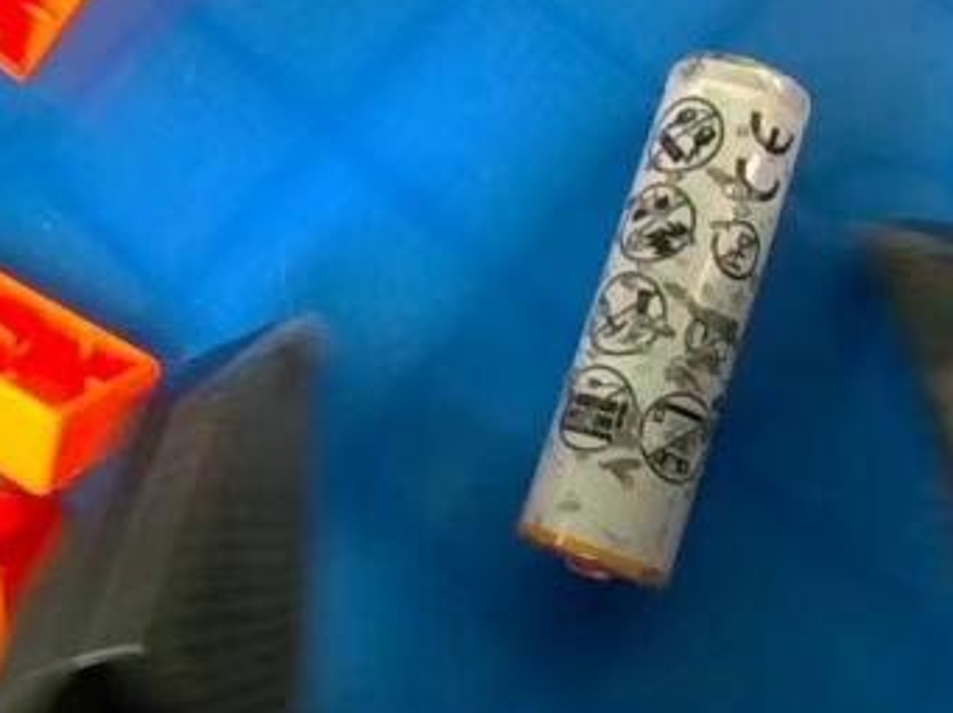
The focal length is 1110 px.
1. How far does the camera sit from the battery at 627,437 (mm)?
It's about 97mm away.
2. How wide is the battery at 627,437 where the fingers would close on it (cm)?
Looks like 1.3cm.
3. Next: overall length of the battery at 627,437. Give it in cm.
Best guess, 5.0cm.
